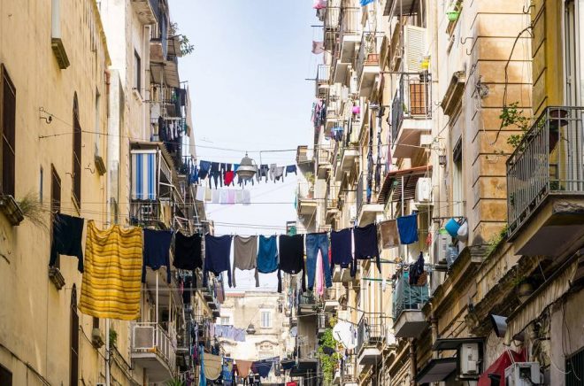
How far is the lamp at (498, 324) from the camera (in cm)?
1701.6
